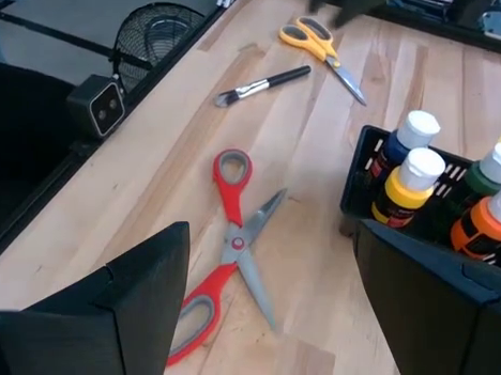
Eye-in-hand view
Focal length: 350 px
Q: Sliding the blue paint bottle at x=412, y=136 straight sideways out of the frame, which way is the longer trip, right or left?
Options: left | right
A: left
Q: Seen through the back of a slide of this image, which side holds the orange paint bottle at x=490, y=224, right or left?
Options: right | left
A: left
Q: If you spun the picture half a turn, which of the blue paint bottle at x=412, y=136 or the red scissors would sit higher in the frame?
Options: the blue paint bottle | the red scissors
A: the red scissors
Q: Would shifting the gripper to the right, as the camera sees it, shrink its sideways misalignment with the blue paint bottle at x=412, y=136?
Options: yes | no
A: yes
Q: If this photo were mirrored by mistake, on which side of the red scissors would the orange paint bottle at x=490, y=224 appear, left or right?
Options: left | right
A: left
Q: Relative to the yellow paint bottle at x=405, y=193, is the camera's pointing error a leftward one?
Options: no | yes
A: yes
